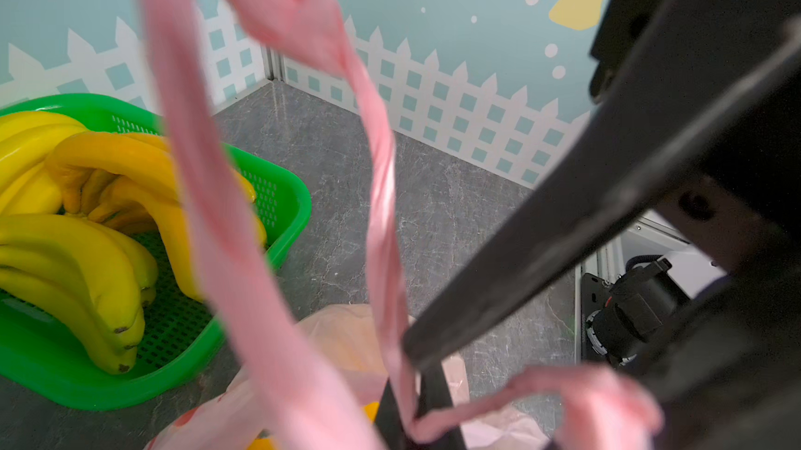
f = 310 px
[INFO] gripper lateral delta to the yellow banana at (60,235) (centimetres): 33.1 left
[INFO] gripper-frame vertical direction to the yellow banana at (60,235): down
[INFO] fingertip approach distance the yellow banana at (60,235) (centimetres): 19.0
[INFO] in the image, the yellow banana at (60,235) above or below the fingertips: above
